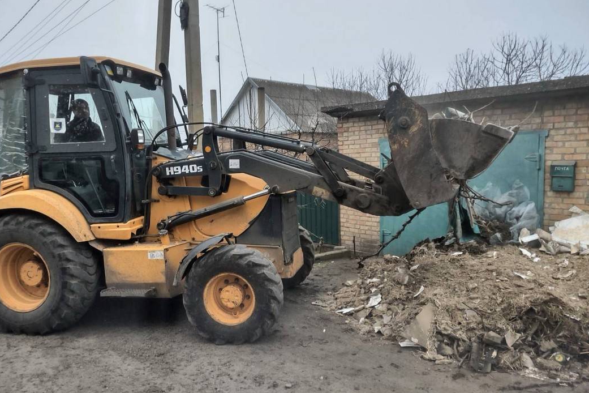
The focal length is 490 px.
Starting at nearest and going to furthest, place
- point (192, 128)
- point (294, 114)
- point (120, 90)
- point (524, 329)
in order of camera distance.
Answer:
point (524, 329), point (120, 90), point (192, 128), point (294, 114)

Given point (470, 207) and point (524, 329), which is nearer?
point (524, 329)

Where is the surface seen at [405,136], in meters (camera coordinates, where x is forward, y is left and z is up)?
(4.41, -0.99, 0.54)

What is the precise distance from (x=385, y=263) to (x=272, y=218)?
1924 millimetres

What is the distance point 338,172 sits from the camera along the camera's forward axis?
4.98 meters

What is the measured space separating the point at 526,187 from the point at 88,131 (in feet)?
17.7

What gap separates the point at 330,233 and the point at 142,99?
4888mm

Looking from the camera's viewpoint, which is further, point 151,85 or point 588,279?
point 151,85

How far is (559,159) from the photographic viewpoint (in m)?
6.23

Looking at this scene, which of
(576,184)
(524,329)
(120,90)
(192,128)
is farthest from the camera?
(192,128)

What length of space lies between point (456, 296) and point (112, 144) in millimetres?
3683

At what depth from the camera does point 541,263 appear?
532cm

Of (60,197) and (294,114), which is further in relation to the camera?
(294,114)

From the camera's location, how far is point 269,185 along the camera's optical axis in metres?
4.94

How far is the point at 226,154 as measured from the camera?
16.4 ft

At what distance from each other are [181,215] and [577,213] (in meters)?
4.71

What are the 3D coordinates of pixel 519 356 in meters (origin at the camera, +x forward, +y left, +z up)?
(4.08, -1.86, -1.32)

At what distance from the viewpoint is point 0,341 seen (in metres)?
4.81

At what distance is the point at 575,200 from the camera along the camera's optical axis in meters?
6.11

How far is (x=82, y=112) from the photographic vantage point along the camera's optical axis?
4930 millimetres

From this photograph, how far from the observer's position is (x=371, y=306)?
5.25m

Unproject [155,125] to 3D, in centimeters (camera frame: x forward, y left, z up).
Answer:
(561, 160, 81)

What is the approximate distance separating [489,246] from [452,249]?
0.43m
